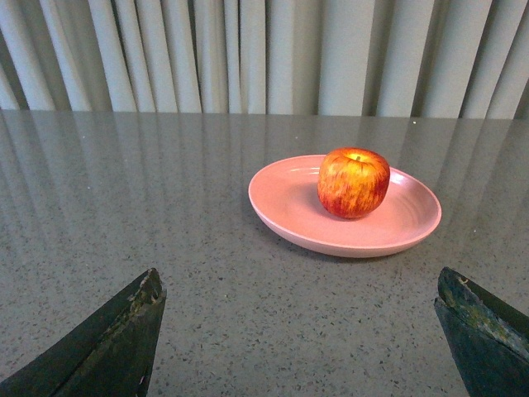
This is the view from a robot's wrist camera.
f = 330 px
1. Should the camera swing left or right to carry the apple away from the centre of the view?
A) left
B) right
A
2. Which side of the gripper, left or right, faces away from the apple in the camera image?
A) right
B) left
B
